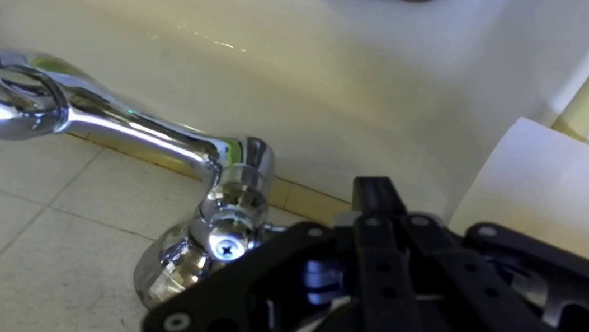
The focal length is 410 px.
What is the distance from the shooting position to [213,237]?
0.523ft

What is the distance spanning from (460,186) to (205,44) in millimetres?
321

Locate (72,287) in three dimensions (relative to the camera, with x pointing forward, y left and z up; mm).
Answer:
(223, 120, -66)

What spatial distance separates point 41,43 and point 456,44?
43.2 cm

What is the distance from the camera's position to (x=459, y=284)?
91 mm

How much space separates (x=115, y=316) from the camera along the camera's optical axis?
0.22 metres

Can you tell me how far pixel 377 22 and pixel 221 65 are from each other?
0.612 feet

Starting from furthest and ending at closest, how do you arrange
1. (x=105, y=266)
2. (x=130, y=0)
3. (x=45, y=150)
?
(x=130, y=0) → (x=45, y=150) → (x=105, y=266)

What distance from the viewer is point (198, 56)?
0.47 meters

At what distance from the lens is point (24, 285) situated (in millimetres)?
212

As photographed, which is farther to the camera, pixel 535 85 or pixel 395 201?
pixel 535 85

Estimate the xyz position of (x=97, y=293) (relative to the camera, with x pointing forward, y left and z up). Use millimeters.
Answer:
(225, 108, -70)

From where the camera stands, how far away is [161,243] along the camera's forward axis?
9.63 inches

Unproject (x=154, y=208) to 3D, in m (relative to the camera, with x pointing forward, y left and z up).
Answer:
(0.304, 0.103, -0.031)

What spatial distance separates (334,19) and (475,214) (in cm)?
26.0

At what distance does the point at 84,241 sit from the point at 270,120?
22.7cm

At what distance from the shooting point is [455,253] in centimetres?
10.3

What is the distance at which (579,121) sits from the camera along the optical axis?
35.3 cm

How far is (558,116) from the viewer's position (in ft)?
1.21

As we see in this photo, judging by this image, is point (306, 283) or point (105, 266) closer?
point (306, 283)

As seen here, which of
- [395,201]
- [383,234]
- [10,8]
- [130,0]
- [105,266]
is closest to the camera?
[383,234]

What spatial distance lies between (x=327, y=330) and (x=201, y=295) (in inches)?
1.15

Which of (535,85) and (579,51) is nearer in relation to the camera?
(579,51)
